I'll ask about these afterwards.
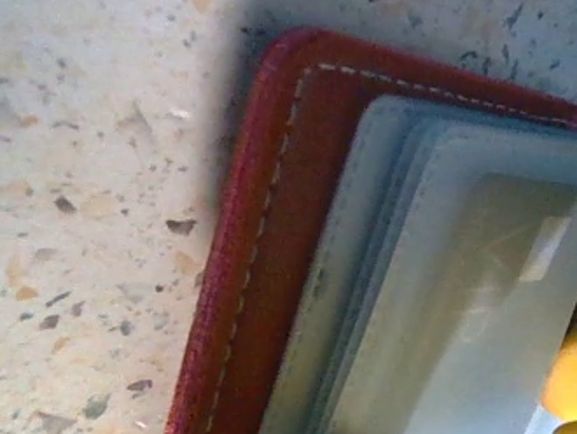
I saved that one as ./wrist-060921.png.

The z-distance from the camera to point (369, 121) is 0.070 metres.
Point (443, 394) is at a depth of 0.099 metres.
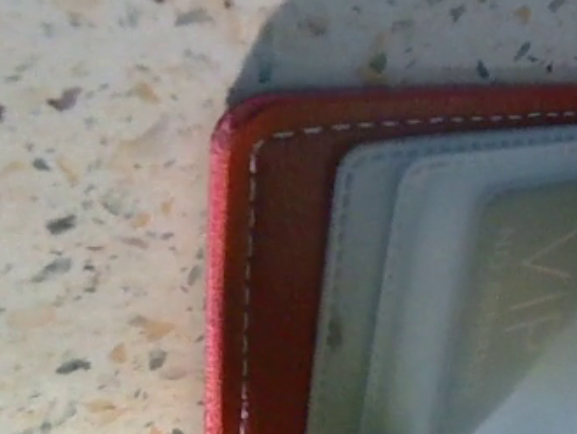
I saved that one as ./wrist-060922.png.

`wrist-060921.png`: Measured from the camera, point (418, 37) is 0.080 metres away.
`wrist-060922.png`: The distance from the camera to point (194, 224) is 0.068 metres.
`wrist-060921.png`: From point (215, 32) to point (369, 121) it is 0.017 metres.
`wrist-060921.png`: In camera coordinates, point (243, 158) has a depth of 0.066 metres.
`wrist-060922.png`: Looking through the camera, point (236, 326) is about 0.071 metres away.
